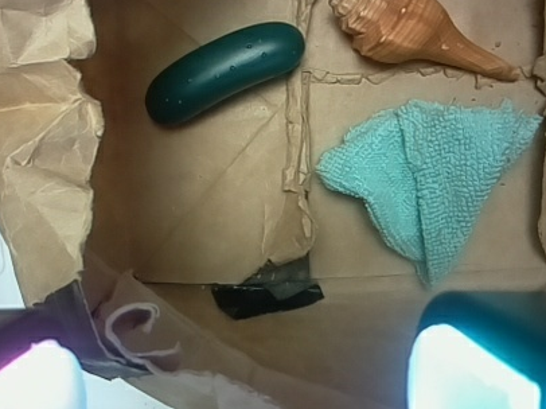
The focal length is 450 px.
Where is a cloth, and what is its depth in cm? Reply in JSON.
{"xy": [435, 171], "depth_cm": 16.9}
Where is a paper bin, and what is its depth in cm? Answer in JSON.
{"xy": [27, 106], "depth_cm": 11.5}
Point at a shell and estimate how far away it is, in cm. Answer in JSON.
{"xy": [416, 28], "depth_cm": 16.7}
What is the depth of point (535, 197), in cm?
18.6
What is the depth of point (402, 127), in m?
0.176
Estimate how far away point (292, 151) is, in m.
0.200
